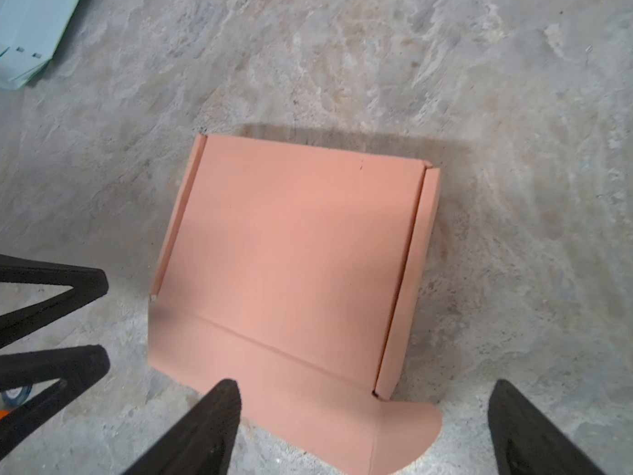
What forward advance puts the fingertips level with the paper box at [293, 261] in centimetres? In the gripper's forward direction, the gap from the tips to the paper box measures 7.3 cm.
How far should the hand move laterally to line up with the paper box in centimetres? Taken left-right from the claw, the paper box is located 3.2 cm to the left.
